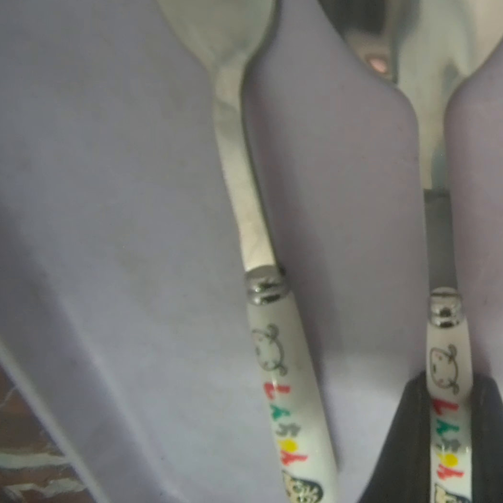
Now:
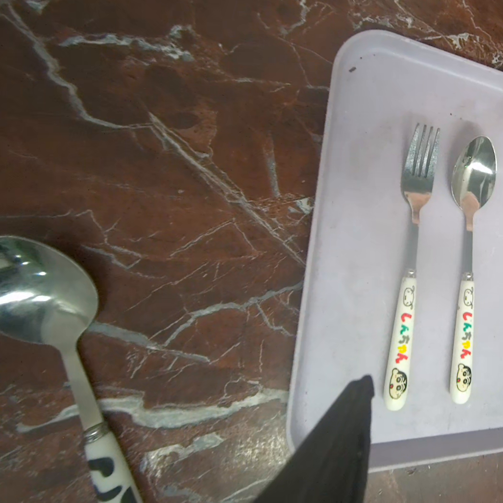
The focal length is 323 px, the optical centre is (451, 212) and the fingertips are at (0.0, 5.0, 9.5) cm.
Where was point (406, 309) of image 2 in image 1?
[269, 375]
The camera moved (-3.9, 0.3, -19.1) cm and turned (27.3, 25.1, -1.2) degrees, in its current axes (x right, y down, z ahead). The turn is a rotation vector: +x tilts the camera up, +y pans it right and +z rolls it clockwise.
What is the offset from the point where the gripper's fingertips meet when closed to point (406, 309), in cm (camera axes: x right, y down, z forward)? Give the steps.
Match in image 1: (269, 375)
Lens distortion: small
Corrected for the turn = (269, 375) rotated by (-27.3, -25.1, 1.2) degrees = (-377, 982)
Parallax in x = -377 − 406 = -783 px
Pixels from centre = -377 − 451 = -828 px
Depth = (focal length × move right − pixels from centre × move ahead) ÷ parallax = (323 × (-3.9) − (-828) × (-19.1)) ÷ (-783) = (-1259.7 − 15814.8) ÷ (-783) = -17074.5 ÷ (-783) = 21.8 cm
Right of the camera ≈ -3.0 cm
Down from the camera ≈ 6.1 cm
From the fingertips = (right, down, depth) − fingertips = (-3.0, 6.1, 21.8) − (0.0, 5.0, 9.5) = (-3.0, 1.1, 12.3) cm
Would the fingertips close on that exact spot? no
